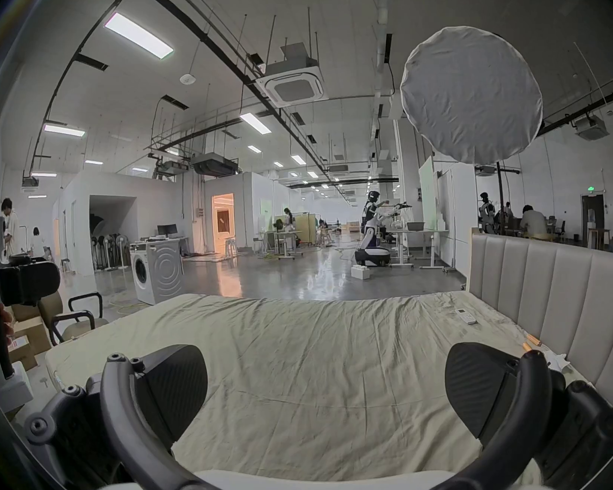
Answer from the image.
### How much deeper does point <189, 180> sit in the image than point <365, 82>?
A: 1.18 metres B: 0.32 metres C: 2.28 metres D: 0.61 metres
C

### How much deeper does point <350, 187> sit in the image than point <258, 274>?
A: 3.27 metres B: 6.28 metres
A

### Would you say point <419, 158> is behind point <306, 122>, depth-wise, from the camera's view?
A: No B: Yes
A

